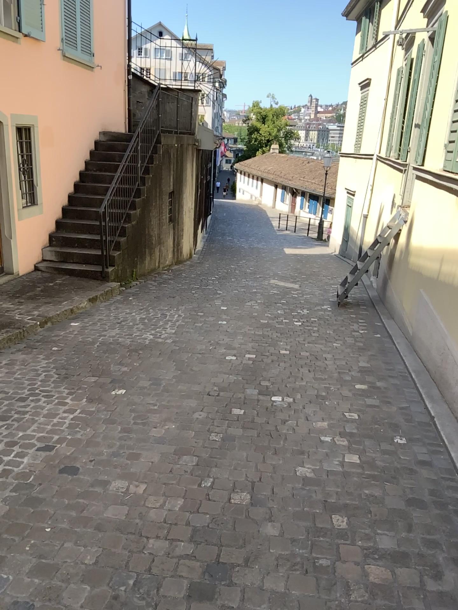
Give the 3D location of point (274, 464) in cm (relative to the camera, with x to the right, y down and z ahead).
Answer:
(24, 88, 276)

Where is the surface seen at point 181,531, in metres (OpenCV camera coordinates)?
(-0.21, 0.98, 2.18)

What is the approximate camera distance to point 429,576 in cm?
196

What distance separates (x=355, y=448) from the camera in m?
2.99

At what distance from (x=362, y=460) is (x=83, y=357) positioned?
2.62m

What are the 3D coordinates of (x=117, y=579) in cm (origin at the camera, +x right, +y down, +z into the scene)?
(-42, 103, 189)

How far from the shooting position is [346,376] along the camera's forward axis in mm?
4219

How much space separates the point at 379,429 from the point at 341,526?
1.13 meters

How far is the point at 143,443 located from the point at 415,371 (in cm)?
254

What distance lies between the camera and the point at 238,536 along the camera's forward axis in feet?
7.09

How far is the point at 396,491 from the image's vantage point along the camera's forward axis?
255cm

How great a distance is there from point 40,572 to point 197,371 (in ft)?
7.79

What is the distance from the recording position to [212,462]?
276cm

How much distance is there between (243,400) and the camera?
3.64 m

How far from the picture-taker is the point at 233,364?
442 cm

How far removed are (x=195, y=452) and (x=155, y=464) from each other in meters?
0.25

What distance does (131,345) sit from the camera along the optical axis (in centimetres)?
486

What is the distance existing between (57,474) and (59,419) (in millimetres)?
671
